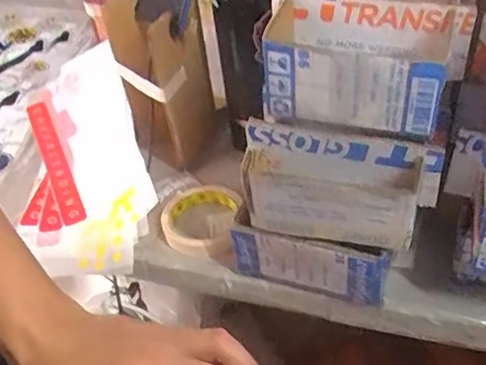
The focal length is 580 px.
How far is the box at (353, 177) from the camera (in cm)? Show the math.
Opposite edges: (241, 169), (436, 200)
Actual size ≈ 18.0 cm
Size in pixels = √((436 - 241)² + (200 - 169)²) = 197 px
Distance = focal length × actual size / size in pixels = 580 × 18.0 / 197 = 53.0 cm
